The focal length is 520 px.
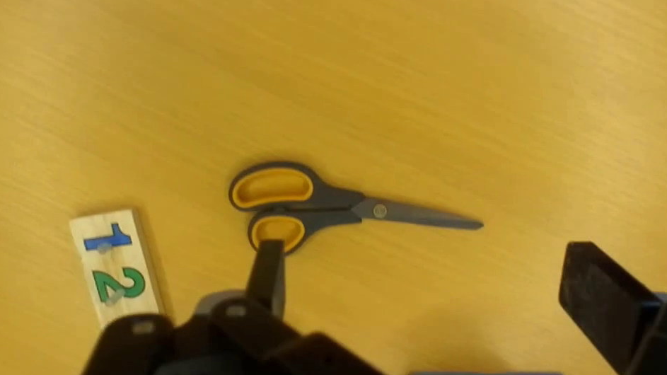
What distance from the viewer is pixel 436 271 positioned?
0.420m

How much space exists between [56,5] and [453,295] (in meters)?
0.378

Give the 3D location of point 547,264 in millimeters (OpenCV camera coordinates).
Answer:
(169, 61, 414)

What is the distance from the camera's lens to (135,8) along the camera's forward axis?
38.0cm

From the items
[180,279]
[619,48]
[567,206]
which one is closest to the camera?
[619,48]

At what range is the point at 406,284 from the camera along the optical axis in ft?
1.390

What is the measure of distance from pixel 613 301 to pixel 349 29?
290 millimetres

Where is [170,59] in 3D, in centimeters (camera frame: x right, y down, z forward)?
(-12.3, -9.6, 38.8)

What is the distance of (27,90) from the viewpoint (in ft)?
1.308

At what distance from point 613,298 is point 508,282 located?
30.0 centimetres

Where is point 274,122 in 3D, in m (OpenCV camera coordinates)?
(-0.045, -0.049, 0.396)

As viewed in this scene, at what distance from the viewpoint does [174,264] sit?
1.406 ft

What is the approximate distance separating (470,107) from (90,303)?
0.351 metres

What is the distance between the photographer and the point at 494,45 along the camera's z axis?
0.374 m

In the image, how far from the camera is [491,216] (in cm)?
40.6

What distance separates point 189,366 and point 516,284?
0.360 m

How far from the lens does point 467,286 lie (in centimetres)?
42.2

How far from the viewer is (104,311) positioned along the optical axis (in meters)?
0.429

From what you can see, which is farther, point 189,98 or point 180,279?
point 180,279

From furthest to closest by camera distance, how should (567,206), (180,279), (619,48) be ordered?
(180,279) > (567,206) > (619,48)

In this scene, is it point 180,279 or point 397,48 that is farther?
point 180,279

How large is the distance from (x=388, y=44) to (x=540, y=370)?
0.296 m

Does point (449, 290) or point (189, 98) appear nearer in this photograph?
point (189, 98)
